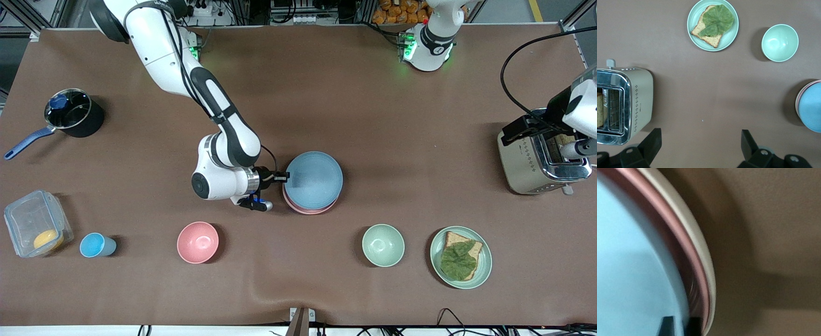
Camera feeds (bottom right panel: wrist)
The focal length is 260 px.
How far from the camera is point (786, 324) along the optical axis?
0.18 meters

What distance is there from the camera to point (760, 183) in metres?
0.13

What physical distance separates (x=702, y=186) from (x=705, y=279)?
0.169ft

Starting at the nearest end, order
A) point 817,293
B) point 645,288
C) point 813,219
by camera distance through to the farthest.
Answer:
point 813,219 → point 817,293 → point 645,288

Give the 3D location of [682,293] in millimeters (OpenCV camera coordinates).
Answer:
(-15, 23, 148)

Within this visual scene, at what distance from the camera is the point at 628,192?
0.13m

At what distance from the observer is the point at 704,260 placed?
141mm

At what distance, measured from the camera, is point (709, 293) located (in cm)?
15.2

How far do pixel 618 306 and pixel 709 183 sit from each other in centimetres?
12.8

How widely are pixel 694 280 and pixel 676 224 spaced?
0.125 ft

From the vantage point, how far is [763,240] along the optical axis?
14.7 centimetres

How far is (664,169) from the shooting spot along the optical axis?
0.15m

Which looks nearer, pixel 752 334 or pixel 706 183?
pixel 706 183

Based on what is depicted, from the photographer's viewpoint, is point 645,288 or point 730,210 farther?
point 645,288

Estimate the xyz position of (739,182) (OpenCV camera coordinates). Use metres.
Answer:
(0.016, -0.036, 0.134)

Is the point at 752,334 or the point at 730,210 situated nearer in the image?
the point at 730,210

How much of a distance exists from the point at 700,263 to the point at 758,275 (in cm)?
4.2

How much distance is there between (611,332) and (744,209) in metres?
0.17

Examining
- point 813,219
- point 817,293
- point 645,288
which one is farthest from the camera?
point 645,288

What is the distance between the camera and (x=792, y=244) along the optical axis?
14.1 centimetres

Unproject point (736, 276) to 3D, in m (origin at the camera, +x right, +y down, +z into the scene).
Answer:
(0.018, 0.016, 0.170)

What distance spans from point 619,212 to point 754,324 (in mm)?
119

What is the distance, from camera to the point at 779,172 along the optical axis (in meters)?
0.12
